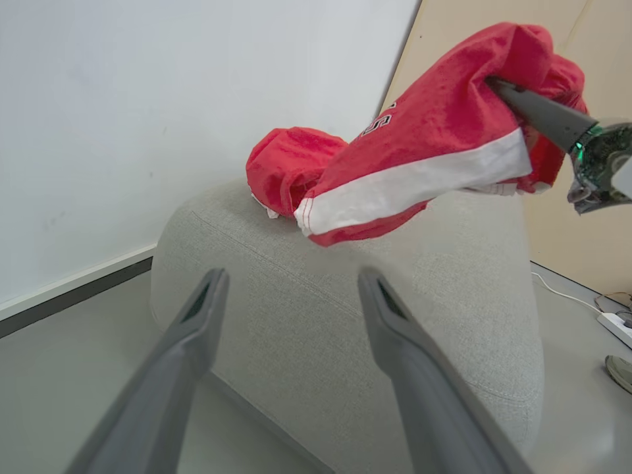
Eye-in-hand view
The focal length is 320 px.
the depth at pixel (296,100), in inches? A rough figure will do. About 39 in.
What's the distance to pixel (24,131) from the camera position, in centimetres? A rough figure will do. 42 cm, roughly.
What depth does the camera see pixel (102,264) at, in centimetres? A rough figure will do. Pixel (102,264) sits about 64 cm away.
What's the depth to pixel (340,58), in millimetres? 1122 mm from the camera.
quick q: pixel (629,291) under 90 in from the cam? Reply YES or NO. YES
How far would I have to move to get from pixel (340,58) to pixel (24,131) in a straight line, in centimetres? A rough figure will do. About 98 cm, straight-line.
